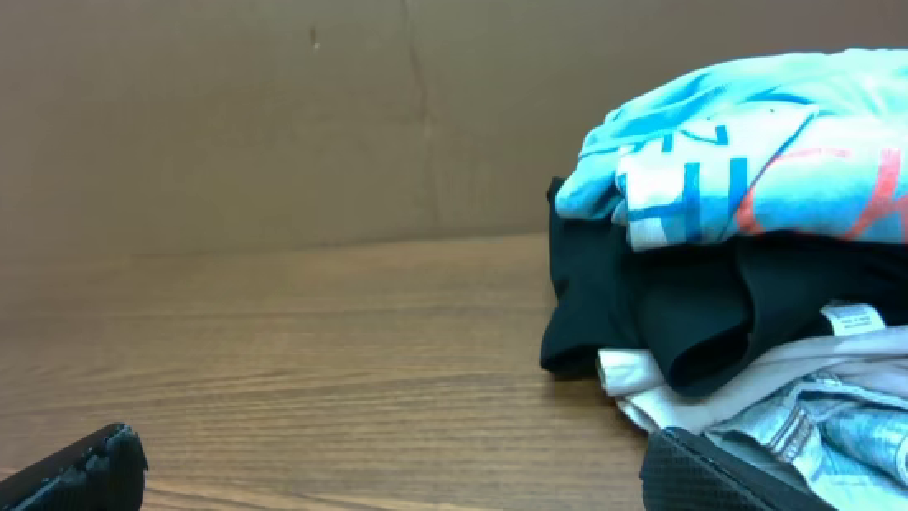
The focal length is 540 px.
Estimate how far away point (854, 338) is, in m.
0.272
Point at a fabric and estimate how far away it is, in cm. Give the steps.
Position in the image: (706, 304)
Edges: (712, 391), (740, 237)
Span in pixels = sqrt((740 - 712)^2 + (391 - 237)^2) = 157 px
True span ≈ 8.2 cm
Depth = focal length * true span / span in pixels = 540 * 8.2 / 157 = 28.2 cm
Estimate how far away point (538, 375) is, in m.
0.392
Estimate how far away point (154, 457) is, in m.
0.377
